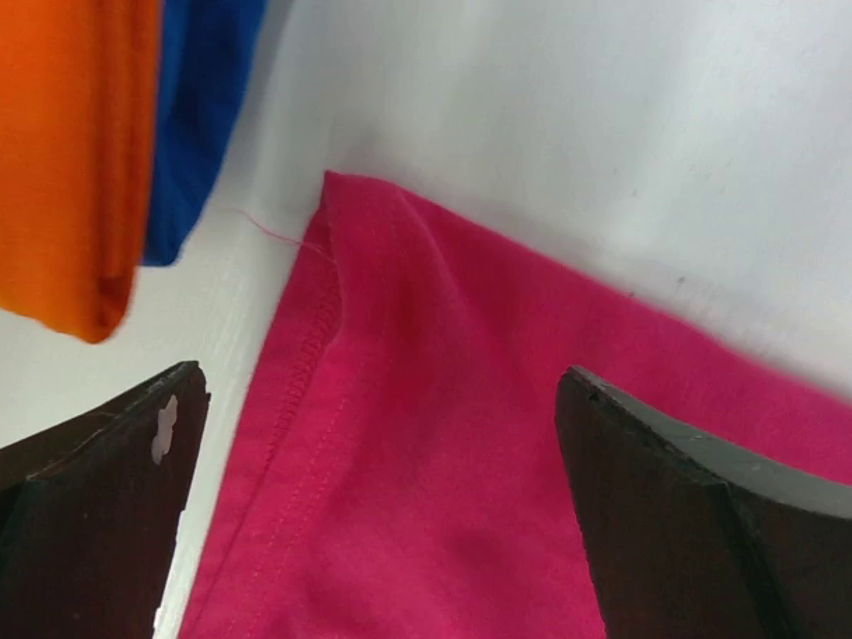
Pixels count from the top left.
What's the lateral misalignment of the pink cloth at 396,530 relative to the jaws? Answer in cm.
Right: 0.7 centimetres.
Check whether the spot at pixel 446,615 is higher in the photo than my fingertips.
No.
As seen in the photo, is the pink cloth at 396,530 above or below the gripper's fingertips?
Below.
